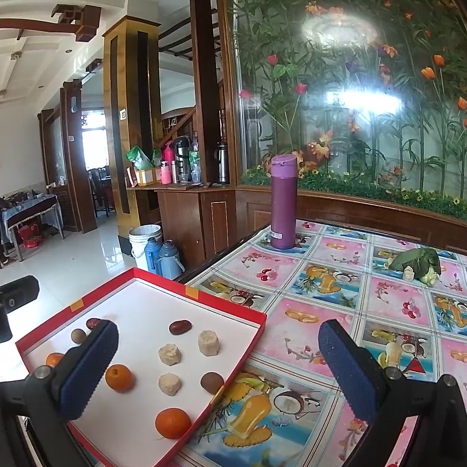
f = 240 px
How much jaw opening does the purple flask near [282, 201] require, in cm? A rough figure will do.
6 cm
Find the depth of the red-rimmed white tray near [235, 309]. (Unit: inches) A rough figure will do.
13 in
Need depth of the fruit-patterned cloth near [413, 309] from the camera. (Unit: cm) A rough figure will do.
30 cm
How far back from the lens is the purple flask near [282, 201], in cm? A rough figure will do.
52 cm
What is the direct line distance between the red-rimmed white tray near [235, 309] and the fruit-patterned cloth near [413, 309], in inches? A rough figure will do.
12 in
